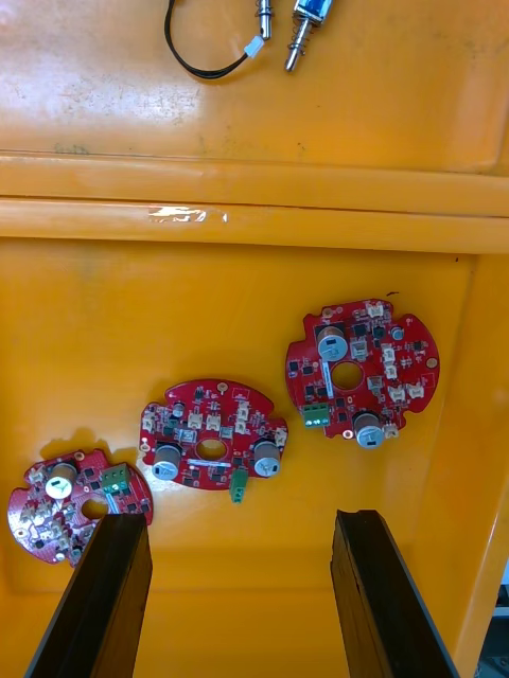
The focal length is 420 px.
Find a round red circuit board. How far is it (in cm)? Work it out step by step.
Location: (235, 420)
Edges: (140, 434), (286, 434)
Apparent size = 286 - 140 = 146 px
Actual size ~ 9.2 cm
Distance = focal length * actual size / apparent size = 420 * 9.2 / 146 = 26.5 cm
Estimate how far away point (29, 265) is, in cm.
23.3
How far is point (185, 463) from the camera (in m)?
0.27
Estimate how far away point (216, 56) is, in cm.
20.4
